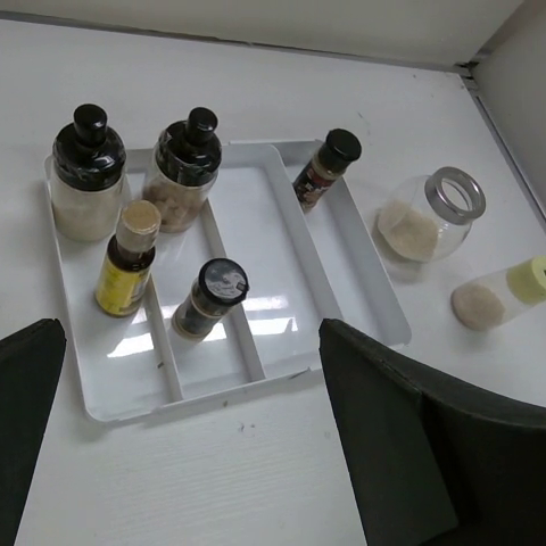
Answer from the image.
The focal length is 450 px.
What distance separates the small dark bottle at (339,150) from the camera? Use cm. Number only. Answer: 44.9
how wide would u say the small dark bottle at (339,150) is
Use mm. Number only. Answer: 34
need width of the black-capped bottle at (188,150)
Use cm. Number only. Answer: 6.0
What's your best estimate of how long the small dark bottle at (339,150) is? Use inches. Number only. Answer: 3.5
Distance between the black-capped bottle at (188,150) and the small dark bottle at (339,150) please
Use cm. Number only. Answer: 16.7
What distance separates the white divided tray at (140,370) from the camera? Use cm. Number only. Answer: 40.6
